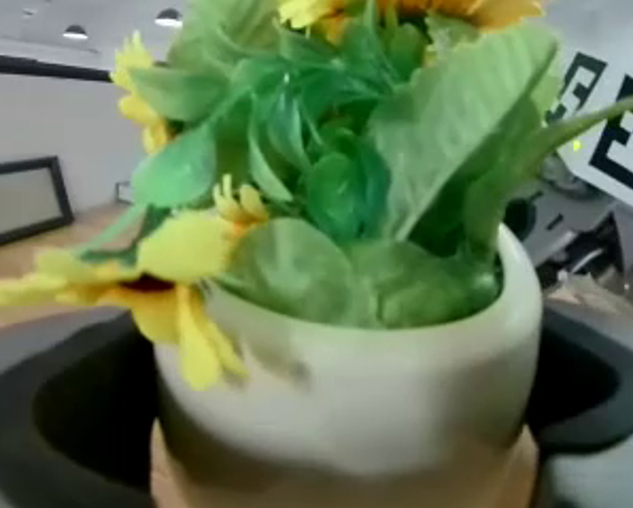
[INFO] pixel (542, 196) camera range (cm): 18
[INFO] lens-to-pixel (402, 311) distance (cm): 7
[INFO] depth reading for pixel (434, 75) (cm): 6
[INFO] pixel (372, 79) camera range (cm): 7
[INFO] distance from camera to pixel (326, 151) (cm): 7
